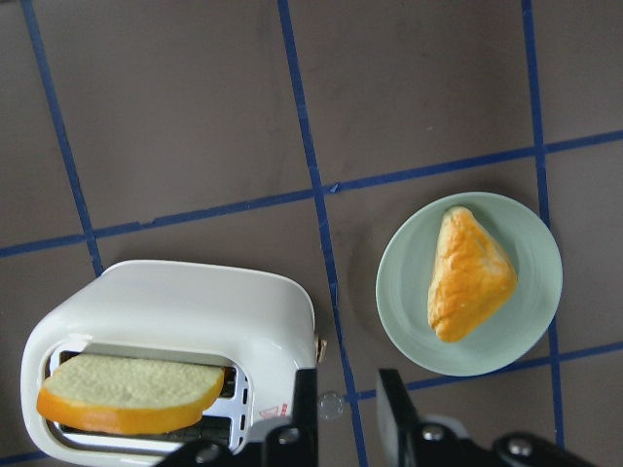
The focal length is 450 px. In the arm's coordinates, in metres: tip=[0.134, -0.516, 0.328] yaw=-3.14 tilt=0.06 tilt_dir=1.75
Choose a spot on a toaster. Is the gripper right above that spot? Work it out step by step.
Toaster: pixel (238, 320)
Going straight down, the gripper lands at: (322, 240)
Offset right in the picture ≈ -0.068 m
Offset up in the picture ≈ -0.035 m
Picture right, in the arm's axes = (cos(yaw), sin(yaw)) = (cos(-3.14), sin(-3.14)) = (-1.000, -0.002)
Picture up, in the arm's axes = (-sin(yaw), cos(yaw)) = (0.002, -1.000)
Move = offset right × picture right + offset up × picture up = -0.068 × (-1.000, -0.002) + (-0.035) × (0.002, -1.000) = (0.068, 0.035) m
New position = tip + move = (0.134, -0.516) + (0.068, 0.035) = (0.202, -0.481) m
Distance to move = √(0.068² + 0.035²) = 0.076 m
Lined up (within 0.02 m)? 0.076 ≥ 0.02, so no
